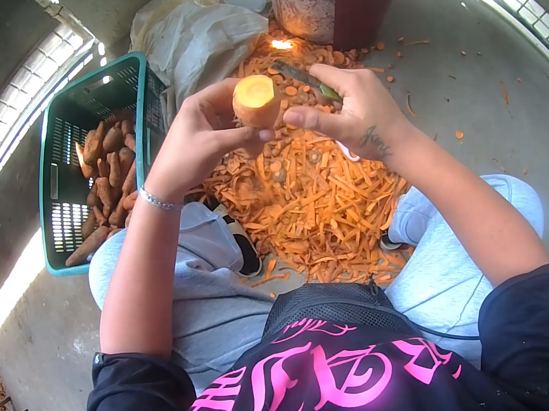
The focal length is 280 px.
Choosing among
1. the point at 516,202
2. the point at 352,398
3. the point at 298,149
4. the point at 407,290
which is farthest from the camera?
the point at 298,149

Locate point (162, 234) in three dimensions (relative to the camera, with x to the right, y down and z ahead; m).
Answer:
(-0.108, 0.027, 0.256)

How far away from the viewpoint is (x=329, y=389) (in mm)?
185

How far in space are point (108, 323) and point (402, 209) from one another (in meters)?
0.622

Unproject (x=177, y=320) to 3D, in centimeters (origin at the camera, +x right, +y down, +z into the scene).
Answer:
(-13.2, 15.1, 33.9)

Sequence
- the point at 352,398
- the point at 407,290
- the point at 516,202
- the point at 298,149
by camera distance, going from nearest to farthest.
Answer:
the point at 352,398
the point at 516,202
the point at 407,290
the point at 298,149

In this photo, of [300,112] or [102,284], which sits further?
[102,284]

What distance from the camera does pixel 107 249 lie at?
0.341m

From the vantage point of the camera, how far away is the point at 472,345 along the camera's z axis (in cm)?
28.7

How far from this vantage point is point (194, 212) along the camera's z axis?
0.603m

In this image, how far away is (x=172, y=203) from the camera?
26.0 centimetres

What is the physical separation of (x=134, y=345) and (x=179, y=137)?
0.222 meters

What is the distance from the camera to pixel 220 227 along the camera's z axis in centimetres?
63.4

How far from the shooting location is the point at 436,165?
0.237m

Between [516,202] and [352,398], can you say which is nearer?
[352,398]

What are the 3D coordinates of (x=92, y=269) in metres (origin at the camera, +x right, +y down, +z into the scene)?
(-0.260, 0.085, 0.331)

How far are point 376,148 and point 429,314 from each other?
0.257 m

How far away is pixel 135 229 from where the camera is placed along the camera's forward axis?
9.97 inches

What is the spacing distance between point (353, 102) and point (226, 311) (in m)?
0.315

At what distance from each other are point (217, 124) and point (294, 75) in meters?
0.099

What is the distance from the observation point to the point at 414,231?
567 millimetres

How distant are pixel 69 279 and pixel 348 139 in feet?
3.530
